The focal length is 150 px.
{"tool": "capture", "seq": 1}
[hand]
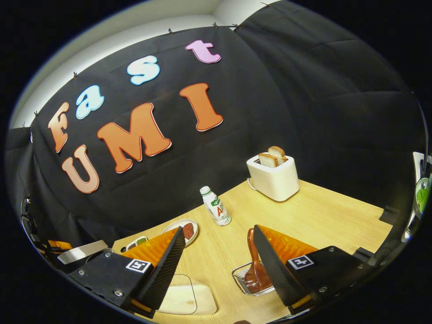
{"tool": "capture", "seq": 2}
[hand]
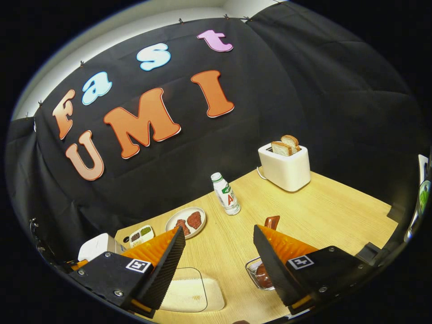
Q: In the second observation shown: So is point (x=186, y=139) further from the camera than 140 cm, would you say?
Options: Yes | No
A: No
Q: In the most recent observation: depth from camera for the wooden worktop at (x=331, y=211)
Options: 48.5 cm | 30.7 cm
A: 30.7 cm
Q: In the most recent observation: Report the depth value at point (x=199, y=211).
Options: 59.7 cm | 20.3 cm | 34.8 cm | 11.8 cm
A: 59.7 cm
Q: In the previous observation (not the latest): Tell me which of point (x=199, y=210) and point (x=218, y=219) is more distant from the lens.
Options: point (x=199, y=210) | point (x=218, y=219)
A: point (x=199, y=210)
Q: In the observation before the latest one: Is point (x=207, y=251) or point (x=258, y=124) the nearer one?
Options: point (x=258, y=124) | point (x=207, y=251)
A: point (x=207, y=251)
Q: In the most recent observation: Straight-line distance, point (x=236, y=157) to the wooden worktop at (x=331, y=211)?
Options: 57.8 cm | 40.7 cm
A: 57.8 cm
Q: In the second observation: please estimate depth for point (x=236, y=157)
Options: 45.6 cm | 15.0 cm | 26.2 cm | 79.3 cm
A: 79.3 cm
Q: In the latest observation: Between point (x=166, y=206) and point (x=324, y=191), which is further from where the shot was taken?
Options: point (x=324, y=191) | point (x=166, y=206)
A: point (x=166, y=206)
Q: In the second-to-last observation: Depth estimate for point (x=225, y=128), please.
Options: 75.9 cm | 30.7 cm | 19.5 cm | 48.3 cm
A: 75.9 cm
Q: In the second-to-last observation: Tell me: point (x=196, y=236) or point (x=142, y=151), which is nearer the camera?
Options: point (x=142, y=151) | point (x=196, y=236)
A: point (x=196, y=236)
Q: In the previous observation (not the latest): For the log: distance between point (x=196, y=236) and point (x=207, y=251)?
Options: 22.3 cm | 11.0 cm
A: 11.0 cm
